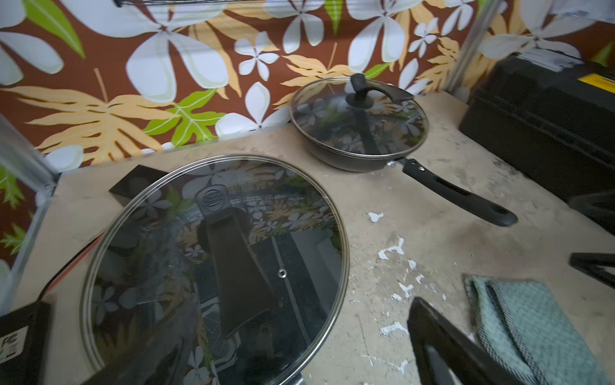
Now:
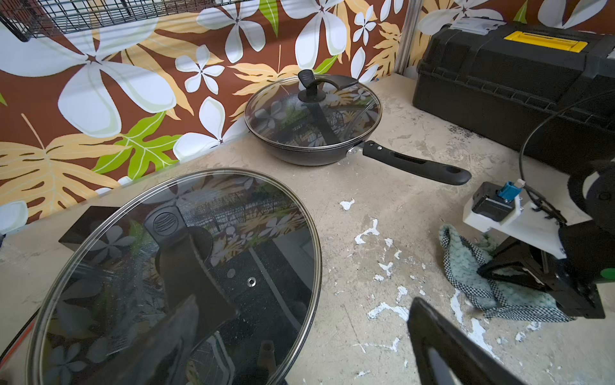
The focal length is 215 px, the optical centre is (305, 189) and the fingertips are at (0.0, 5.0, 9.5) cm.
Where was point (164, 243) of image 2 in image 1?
[210, 217]
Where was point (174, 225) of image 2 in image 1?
[220, 203]
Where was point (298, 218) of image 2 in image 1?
[317, 218]
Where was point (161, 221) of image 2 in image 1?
[210, 197]
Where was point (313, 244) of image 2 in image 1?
[339, 249]
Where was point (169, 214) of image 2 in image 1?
[217, 192]
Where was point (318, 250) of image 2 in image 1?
[346, 257]
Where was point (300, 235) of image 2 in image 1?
[316, 234]
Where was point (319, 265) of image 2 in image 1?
[345, 272]
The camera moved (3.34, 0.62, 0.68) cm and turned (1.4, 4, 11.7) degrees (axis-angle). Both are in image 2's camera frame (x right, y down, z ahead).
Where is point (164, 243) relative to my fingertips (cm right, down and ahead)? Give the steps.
Match in image 1: (210, 217)
Lens distortion: small
With the camera's turn undone = (210, 217) rotated by (-1.4, -4, -11.7) degrees = (200, 244)
Disparity in x = 200 - 164 = 36 px
Pixels from centre = 200 - 305 = -105 px
Depth = (focal length * move right - pixels from centre * move ahead) / disparity = (215 * 3.34 - (-105) * 0.68) / 36 = (718.1 - (-71.4)) / 36 = 789.5 / 36 = 21.9 cm
Right of the camera ≈ -14.4 cm
Down from the camera ≈ 5.2 cm
From the fingertips = (right, down, depth) - fingertips = (-14.4, 5.2, 21.9) - (0.0, 5.0, 9.5) = (-14.4, 0.2, 12.4) cm
Between the fingers? no
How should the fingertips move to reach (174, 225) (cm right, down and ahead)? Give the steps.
Match in image 1: (220, 203)
Lens distortion: small
With the camera's turn undone = (220, 203) rotated by (-1.4, -4, -11.7) degrees = (207, 228)
Disparity in x = 207 - 174 = 33 px
Pixels from centre = 207 - 305 = -98 px
Depth = (focal length * move right - pixels from centre * move ahead) / disparity = (215 * 3.34 - (-98) * 0.68) / 33 = (718.1 - (-66.64)) / 33 = 784.74 / 33 = 23.8 cm
Right of the camera ≈ -14.5 cm
Down from the camera ≈ 3.7 cm
From the fingertips = (right, down, depth) - fingertips = (-14.5, 3.7, 23.8) - (0.0, 5.0, 9.5) = (-14.5, -1.3, 14.3) cm
Between the fingers? no
